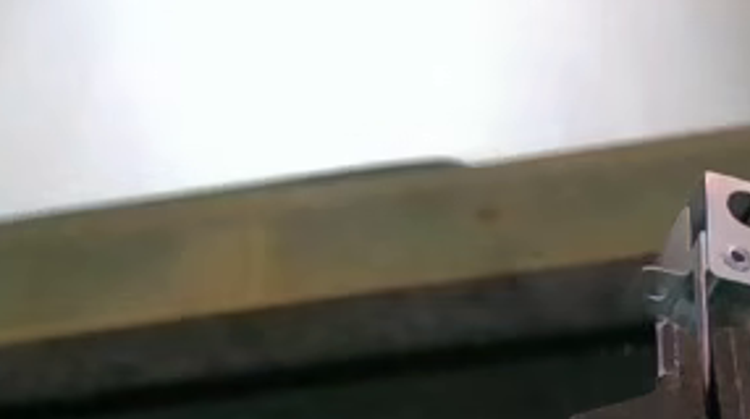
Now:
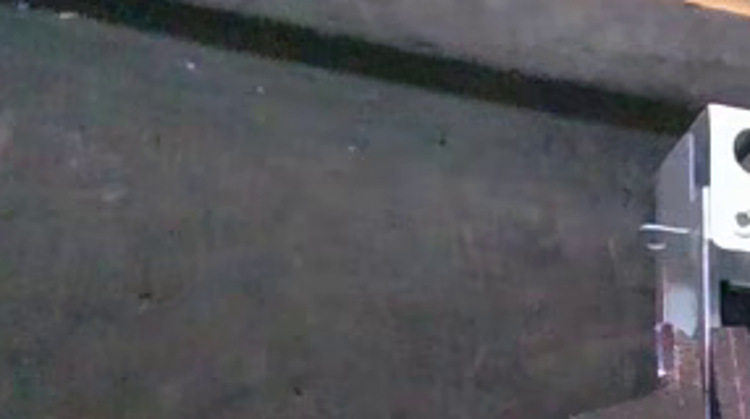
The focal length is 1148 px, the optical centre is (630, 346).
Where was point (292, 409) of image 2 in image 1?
out of view
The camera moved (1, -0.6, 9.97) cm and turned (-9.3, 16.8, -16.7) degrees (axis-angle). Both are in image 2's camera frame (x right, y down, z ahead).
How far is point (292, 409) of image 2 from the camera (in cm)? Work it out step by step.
Match in image 1: out of view, so can't triangulate
Depth by eye ≈ 16.2 cm
